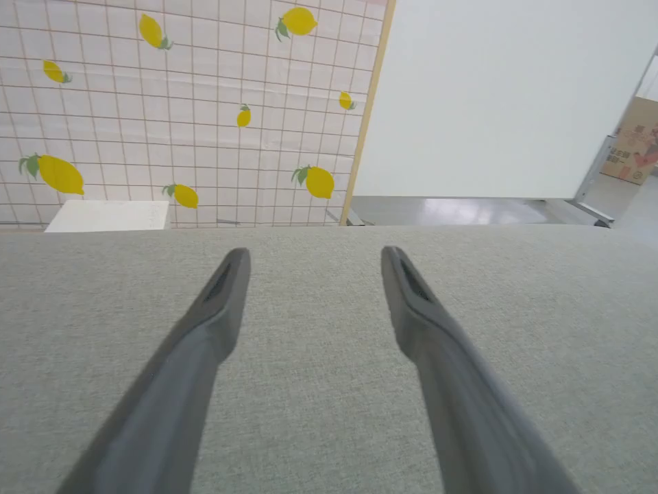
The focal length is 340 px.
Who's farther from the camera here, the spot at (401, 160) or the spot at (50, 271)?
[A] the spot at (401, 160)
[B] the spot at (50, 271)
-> A
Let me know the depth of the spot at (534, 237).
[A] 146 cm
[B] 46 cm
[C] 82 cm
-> B
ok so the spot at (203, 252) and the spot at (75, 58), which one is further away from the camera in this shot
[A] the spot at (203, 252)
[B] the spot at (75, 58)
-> B
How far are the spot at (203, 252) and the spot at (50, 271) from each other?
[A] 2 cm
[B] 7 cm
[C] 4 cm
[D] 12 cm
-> D
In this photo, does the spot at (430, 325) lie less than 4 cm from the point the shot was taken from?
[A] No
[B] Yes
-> A
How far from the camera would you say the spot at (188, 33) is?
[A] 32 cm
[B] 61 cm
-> B
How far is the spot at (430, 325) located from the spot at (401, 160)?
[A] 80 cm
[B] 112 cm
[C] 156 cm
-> B
